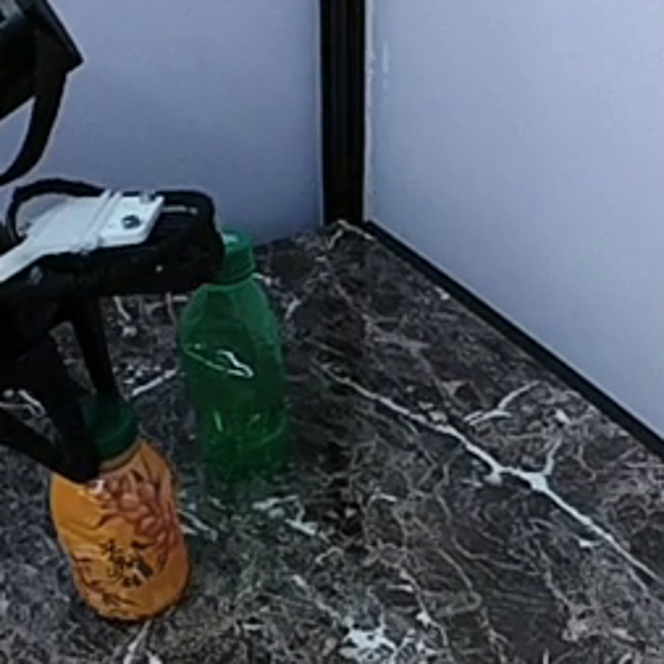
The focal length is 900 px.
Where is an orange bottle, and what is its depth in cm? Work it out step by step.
Position in the image: (116, 523)
Opposite edges: (53, 521), (174, 501)
Span in the image = √((174 − 53)² + (521 − 501)²) = 123 px
Physical span ≈ 6.3 cm
Distance from the camera = focal length × physical span / span in the image = 900 × 6.3 / 123 = 46.1 cm
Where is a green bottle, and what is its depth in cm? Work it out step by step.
Position in the image: (227, 326)
Opposite edges: (185, 367), (283, 348)
Span in the image = √((283 − 185)² + (367 − 348)²) = 100 px
Physical span ≈ 5.7 cm
Distance from the camera = focal length × physical span / span in the image = 900 × 5.7 / 100 = 51.3 cm
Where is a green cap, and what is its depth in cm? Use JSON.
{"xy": [111, 418], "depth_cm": 40.7}
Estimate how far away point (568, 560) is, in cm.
50.6
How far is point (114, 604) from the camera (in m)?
0.46
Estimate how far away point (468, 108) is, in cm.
67.5
